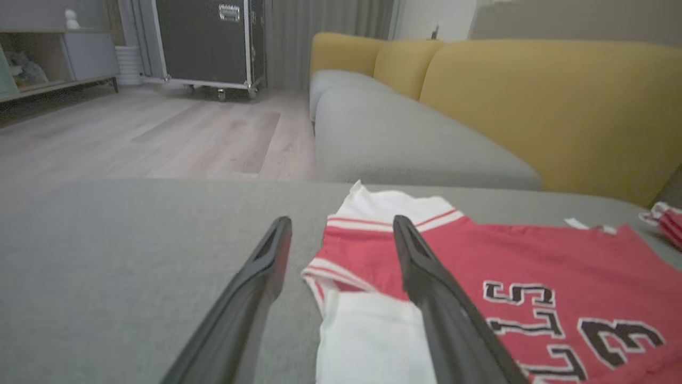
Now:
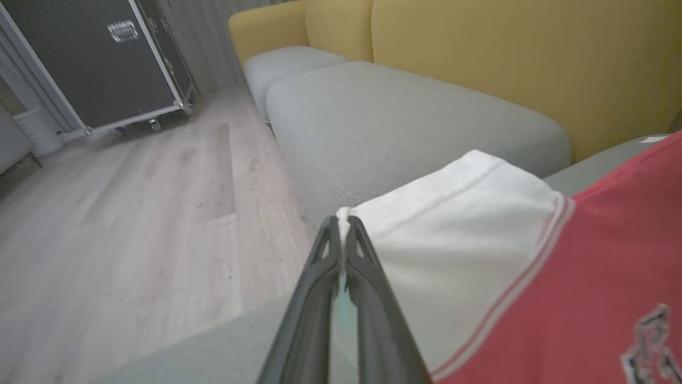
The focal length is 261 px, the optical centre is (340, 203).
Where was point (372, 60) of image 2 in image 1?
[418, 98]
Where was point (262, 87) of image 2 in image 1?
[320, 91]
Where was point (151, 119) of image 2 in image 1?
[220, 89]
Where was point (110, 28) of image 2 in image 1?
[220, 6]
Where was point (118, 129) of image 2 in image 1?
[191, 87]
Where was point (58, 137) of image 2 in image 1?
[139, 77]
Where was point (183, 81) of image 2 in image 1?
[258, 69]
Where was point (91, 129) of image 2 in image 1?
[170, 78]
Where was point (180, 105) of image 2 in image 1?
[247, 86]
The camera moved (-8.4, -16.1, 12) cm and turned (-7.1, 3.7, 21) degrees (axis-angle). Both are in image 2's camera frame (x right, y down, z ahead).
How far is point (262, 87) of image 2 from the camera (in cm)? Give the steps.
Same point in image 1: (320, 91)
Lens distortion: small
With the camera's turn undone = (320, 91) rotated by (7.1, -3.7, -21) degrees = (254, 69)
Parallax in y = 69 − 87 = -18 px
Pixels from centre = 69 − 203 = -134 px
Depth = (focal length × move down − pixels from centre × move ahead) ÷ parallax = (261 × (-16.1) − (-134) × 12) ÷ (-18) = (-4202.1 − (-1608)) ÷ (-18) = -2594.1 ÷ (-18) = 144.1 cm
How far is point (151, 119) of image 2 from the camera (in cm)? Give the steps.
Same point in image 1: (220, 89)
Lens distortion: small
With the camera's turn undone = (220, 89) rotated by (7.1, -3.7, -21) degrees = (149, 104)
Parallax in y = 104 − 119 = -15 px
Pixels from centre = 104 − 203 = -99 px
Depth = (focal length × move down − pixels from centre × move ahead) ÷ parallax = (261 × (-16.1) − (-99) × 12) ÷ (-15) = (-4202.1 − (-1188)) ÷ (-15) = -3014.1 ÷ (-15) = 200.9 cm
